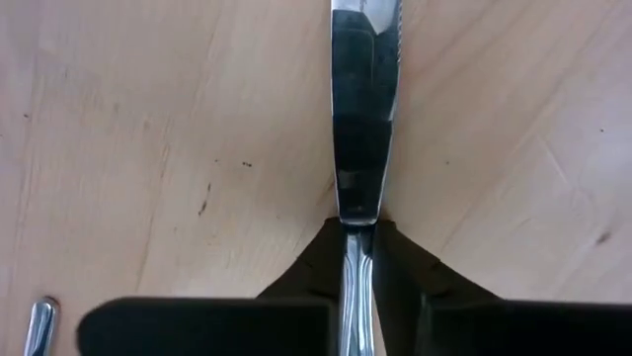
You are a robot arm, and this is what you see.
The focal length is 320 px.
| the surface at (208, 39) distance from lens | 7.7 cm |
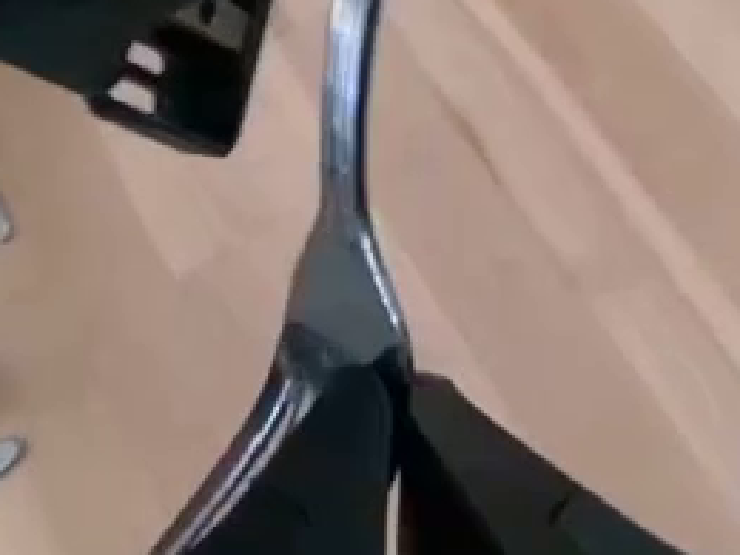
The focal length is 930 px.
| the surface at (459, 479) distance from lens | 7.7 cm |
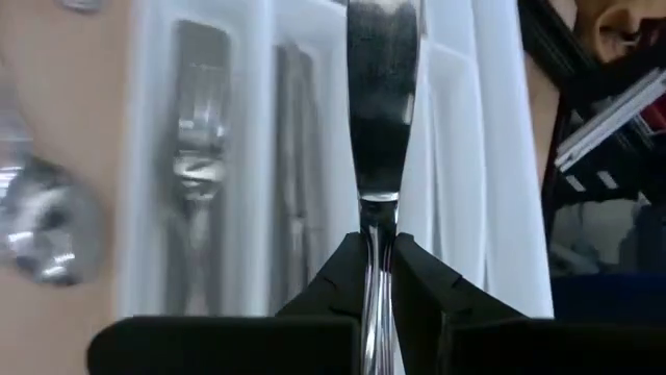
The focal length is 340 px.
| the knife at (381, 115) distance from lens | 8.5 cm |
